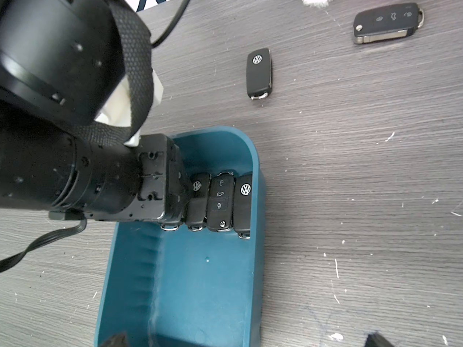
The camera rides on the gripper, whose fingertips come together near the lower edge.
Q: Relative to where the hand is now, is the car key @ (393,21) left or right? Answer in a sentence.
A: To reach the car key @ (393,21), the hand has to go right.
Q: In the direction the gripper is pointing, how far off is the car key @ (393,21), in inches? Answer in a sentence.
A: To be level with the car key @ (393,21), the gripper must still advance 10.4 inches.
